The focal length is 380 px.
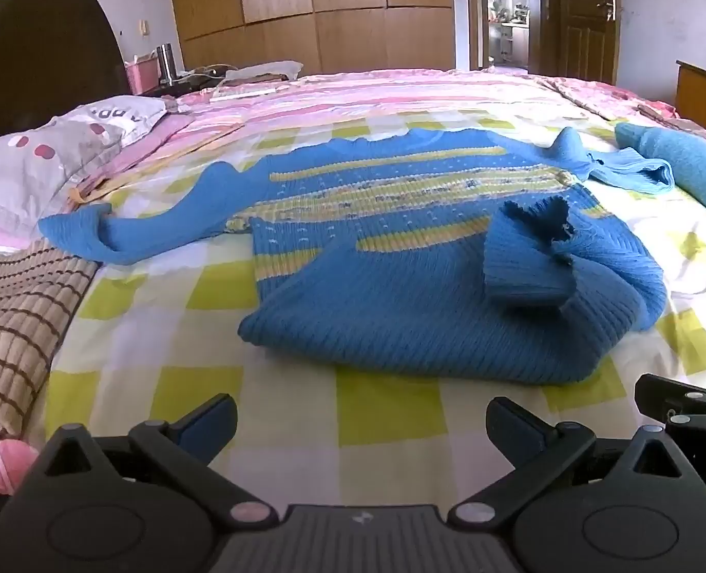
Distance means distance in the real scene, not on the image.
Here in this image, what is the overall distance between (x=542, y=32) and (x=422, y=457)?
4.07 meters

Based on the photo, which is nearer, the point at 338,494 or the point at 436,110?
the point at 338,494

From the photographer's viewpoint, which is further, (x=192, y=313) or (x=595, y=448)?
(x=192, y=313)

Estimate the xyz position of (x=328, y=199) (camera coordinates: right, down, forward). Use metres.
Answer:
(-0.023, -0.082, 0.353)

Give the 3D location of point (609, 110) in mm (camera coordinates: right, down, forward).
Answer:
(671, -481, 767)

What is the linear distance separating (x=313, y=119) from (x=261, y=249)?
1.598 ft

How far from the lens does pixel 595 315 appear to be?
0.16m

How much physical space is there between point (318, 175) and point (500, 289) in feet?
0.85

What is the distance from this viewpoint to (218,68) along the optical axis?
1.57 metres

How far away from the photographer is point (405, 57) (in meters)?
2.06

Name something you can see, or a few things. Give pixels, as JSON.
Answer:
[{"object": "striped brown cloth", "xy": [5, 334]}, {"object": "pillow", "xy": [35, 158]}]

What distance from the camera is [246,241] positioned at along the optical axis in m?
0.32

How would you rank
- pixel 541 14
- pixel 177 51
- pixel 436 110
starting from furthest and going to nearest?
pixel 541 14 → pixel 177 51 → pixel 436 110

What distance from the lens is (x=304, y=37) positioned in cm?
194.4

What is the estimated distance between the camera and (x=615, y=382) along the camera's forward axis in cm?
18.1

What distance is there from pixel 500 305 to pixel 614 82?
108.44 inches

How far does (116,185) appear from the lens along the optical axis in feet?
1.69

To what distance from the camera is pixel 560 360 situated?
0.600ft
